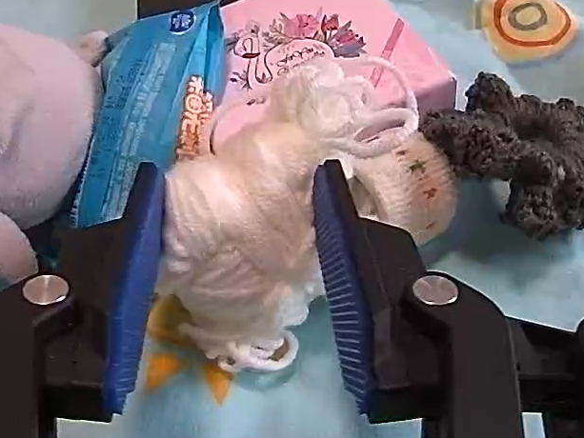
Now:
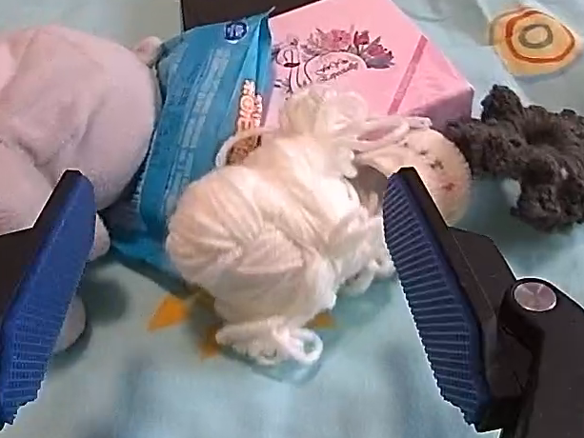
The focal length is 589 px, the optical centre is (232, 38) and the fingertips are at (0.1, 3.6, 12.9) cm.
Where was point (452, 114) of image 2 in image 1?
[433, 107]
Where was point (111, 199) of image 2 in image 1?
[47, 213]
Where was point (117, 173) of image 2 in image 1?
[48, 186]
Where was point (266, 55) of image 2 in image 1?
[218, 47]
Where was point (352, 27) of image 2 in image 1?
[320, 11]
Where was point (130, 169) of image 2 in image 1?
[65, 180]
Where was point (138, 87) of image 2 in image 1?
[73, 88]
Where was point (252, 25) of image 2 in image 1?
[201, 14]
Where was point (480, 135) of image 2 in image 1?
[463, 128]
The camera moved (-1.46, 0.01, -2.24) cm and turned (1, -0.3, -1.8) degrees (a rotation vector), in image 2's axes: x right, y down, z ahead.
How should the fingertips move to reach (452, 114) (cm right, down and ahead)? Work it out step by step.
Same point in image 1: (433, 107)
Lens distortion: too large to triangulate
Estimated depth ≈ 18.9 cm
Right of the camera ≈ 7.5 cm
Down from the camera ≈ 2.6 cm
From the fingertips = (right, down, depth) - fingertips = (7.5, 2.6, 18.9) - (0.1, 3.6, 12.9) = (7.4, -1.0, 6.0) cm
Would the fingertips close on that exact spot? no
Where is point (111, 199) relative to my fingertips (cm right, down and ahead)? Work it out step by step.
Same point in image 1: (47, 213)
Lens distortion: too large to triangulate
Estimated depth ≈ 16.6 cm
Right of the camera ≈ -3.5 cm
Down from the camera ≈ 4.7 cm
From the fingertips = (right, down, depth) - fingertips = (-3.5, 4.7, 16.6) - (0.1, 3.6, 12.9) = (-3.6, 1.1, 3.7) cm
Would the fingertips close on that exact spot? no
